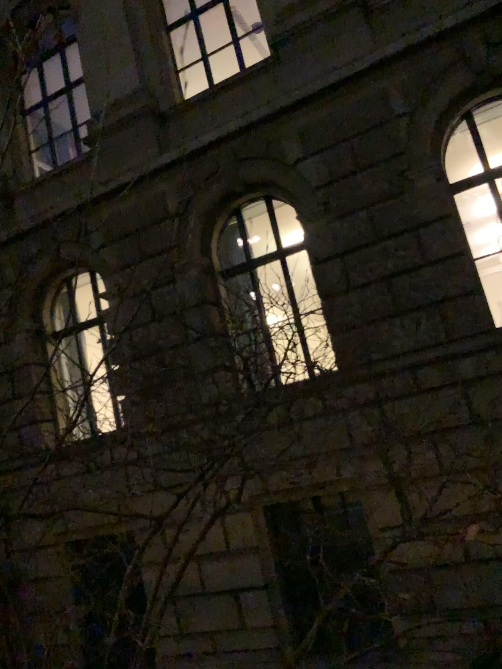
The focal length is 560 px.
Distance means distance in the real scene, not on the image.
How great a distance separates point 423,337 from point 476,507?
1.60ft

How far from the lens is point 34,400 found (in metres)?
1.11

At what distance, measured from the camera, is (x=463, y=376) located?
1.43 meters

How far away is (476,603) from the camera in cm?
192

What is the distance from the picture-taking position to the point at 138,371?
1.20 meters

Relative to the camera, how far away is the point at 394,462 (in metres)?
1.59

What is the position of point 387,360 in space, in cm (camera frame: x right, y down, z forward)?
(32, 8, 131)

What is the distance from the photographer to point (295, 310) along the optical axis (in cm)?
112

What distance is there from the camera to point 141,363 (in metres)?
1.21

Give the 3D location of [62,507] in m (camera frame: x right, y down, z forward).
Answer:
(-0.45, 0.44, 1.36)

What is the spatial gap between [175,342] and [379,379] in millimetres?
450

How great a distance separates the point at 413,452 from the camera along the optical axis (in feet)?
5.20

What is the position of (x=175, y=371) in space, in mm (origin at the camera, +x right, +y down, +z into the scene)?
(-166, 97, 1246)

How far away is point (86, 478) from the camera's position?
1.24 meters
